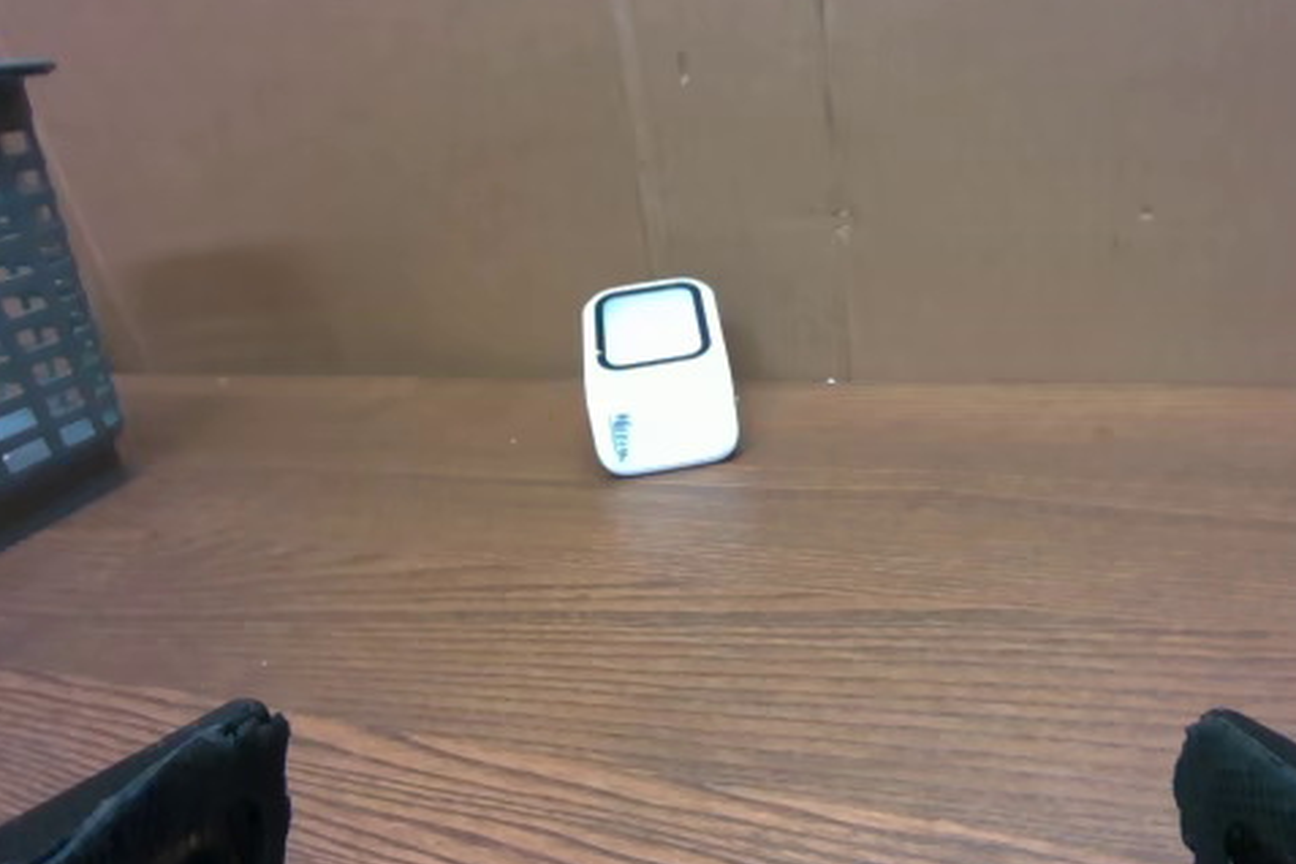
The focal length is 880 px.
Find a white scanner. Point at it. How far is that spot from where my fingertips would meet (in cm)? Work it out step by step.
Where the fingertips would meet: pixel (756, 752), depth ≈ 9.5 cm
White scanner: pixel (661, 381), depth ≈ 53.6 cm
Ahead = object depth - fingertip depth = 53.6 - 9.5 = 44.1 cm
Right of the fingertips ≈ -5.8 cm
Down from the fingertips ≈ -6.3 cm
Straight-line distance = √(ahead² + right² + down²) = √(44.1² + (-5.8)² + (-6.3)²) = 44.9 cm
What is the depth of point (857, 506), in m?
0.490
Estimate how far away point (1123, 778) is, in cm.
30.5
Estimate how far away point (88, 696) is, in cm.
41.3
